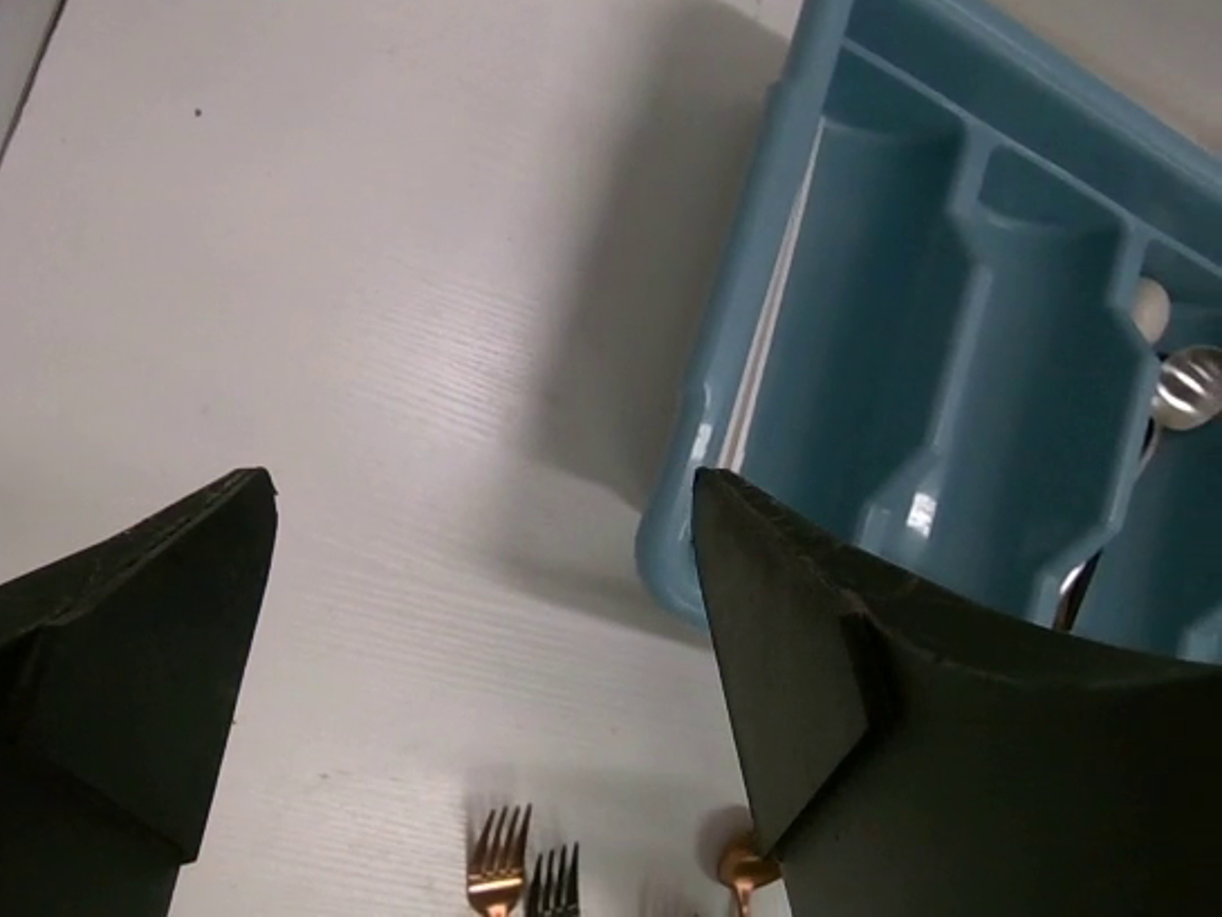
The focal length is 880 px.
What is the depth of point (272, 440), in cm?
37.1
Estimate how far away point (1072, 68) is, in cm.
40.6
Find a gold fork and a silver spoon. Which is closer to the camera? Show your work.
Gold fork: at (496, 859), depth ≈ 39.9 cm
Silver spoon: at (1189, 384), depth ≈ 50.1 cm
Compare the depths: 39.9 < 50.1
Answer: gold fork
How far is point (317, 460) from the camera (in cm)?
37.7
